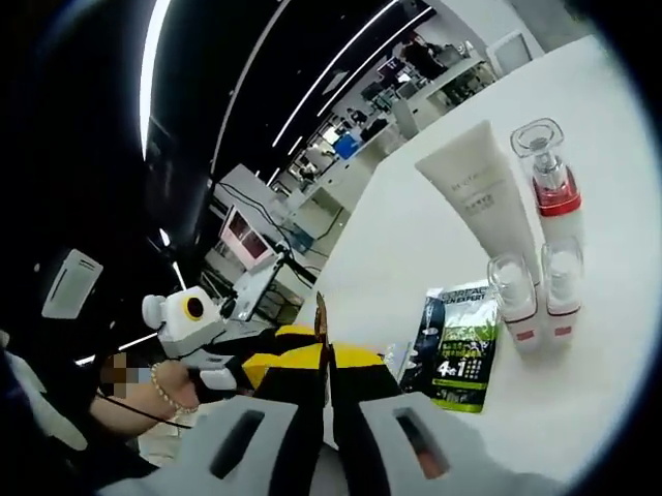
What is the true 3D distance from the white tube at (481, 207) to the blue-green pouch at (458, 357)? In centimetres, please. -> 16.6 centimetres.
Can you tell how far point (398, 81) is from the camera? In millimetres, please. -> 3560 millimetres.
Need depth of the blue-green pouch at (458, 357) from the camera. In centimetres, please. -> 18.7 centimetres.
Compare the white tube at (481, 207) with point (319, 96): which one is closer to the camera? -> The white tube at (481, 207).
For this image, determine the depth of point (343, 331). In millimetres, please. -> 406 millimetres.
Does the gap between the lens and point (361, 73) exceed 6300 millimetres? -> Nope.
